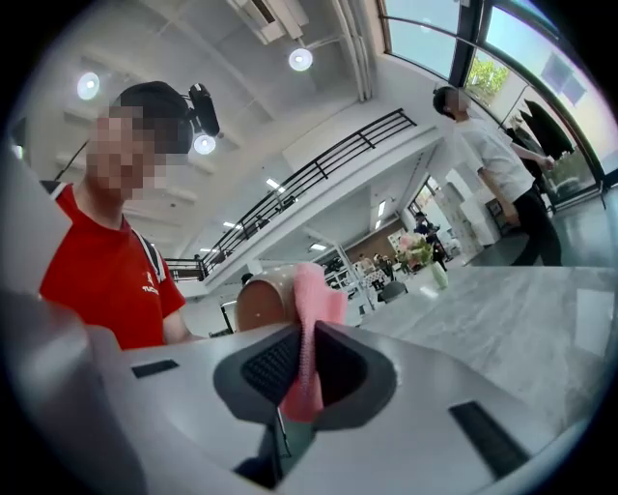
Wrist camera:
Between the point at x=398, y=166 and the point at x=281, y=207, the lens is nearest to the point at x=398, y=166.
Between the point at x=303, y=137 and the point at x=201, y=190, the lens is nearest to the point at x=303, y=137.
The point at x=256, y=269 is at a depth of 3.54 m.
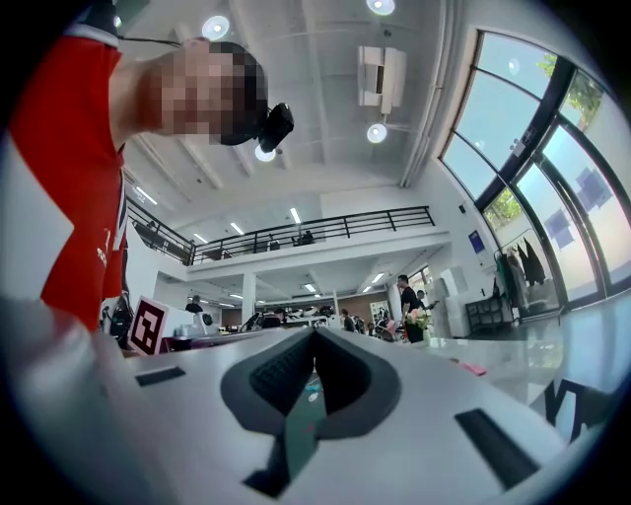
Between the point at x=248, y=176 and the point at x=183, y=274, the lens is nearest to the point at x=183, y=274.
Between the point at x=402, y=132 and the point at x=198, y=202, the lens is nearest to the point at x=402, y=132.
The point at x=196, y=220 is at a depth of 5.02 m.
